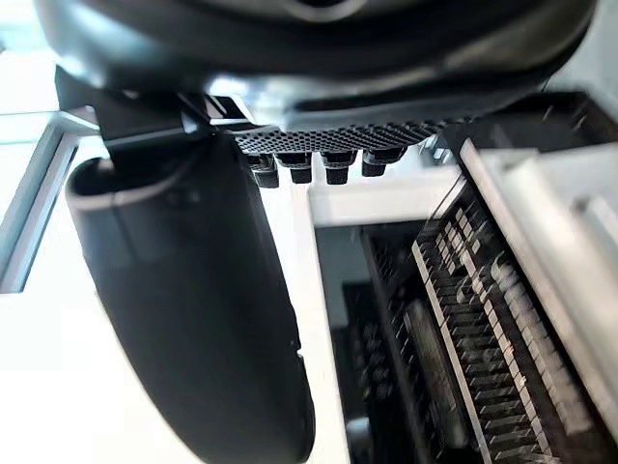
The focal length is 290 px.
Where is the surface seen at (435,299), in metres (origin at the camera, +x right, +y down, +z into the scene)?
(0.266, 0.141, 0.652)

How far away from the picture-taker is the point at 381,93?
4.8 cm

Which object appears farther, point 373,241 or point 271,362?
point 373,241

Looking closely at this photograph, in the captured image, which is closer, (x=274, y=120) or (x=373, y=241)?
(x=274, y=120)

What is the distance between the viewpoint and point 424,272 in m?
0.680

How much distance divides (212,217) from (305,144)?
0.045 m

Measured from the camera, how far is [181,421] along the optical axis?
0.062 m

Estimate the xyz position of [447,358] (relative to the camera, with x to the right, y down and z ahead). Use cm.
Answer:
(27.4, 25.4, 60.9)

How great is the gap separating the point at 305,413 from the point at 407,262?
2.188ft

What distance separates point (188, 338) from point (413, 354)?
632 millimetres

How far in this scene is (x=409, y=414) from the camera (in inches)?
21.30

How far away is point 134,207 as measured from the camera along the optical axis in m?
0.046

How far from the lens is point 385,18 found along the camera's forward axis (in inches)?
1.61

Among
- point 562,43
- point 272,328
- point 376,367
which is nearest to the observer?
point 562,43

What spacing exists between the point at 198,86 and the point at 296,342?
64 mm

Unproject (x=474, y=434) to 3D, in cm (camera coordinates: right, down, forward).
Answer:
(29.1, 36.4, 53.4)

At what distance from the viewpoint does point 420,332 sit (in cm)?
62.9

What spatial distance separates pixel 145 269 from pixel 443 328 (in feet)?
2.221

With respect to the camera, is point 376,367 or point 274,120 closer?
point 274,120

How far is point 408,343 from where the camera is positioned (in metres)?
0.610

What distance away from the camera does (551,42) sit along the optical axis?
4.4 cm

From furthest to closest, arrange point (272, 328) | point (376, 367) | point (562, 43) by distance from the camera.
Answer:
1. point (376, 367)
2. point (272, 328)
3. point (562, 43)

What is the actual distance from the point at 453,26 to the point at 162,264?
5.8 centimetres
